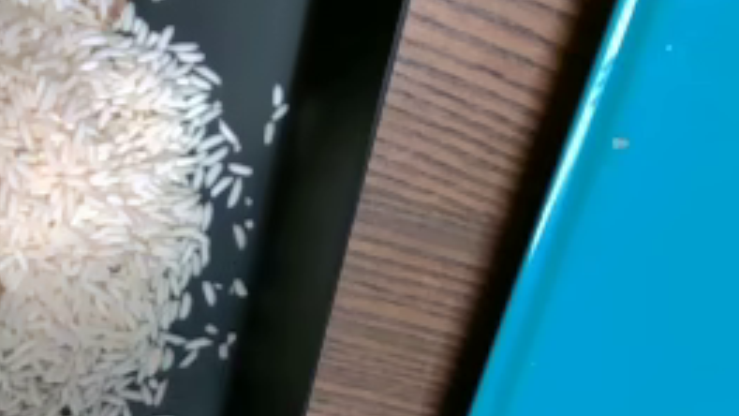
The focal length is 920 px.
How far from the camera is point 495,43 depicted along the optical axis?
0.732ft

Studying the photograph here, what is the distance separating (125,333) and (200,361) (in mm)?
20

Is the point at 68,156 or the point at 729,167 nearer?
the point at 68,156

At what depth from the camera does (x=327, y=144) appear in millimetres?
196

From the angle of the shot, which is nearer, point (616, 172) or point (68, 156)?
point (68, 156)

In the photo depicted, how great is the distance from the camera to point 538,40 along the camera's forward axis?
226 mm

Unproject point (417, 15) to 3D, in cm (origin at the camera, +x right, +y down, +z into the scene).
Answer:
(1.1, -4.4, 21.7)

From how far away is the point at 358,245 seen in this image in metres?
0.225

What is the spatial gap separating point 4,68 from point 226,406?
9.2 centimetres

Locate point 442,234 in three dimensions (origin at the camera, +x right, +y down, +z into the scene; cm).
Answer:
(1.8, 0.7, 23.0)

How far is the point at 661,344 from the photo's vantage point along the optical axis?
249 millimetres

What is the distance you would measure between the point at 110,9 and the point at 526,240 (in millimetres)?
114

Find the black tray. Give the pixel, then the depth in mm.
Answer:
[299, 366], 195 mm

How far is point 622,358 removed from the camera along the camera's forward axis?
24.7 cm

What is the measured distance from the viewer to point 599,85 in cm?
22.0

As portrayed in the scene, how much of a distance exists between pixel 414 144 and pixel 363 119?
4.4cm

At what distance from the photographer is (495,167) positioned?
0.754 ft

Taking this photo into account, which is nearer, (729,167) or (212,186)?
(212,186)
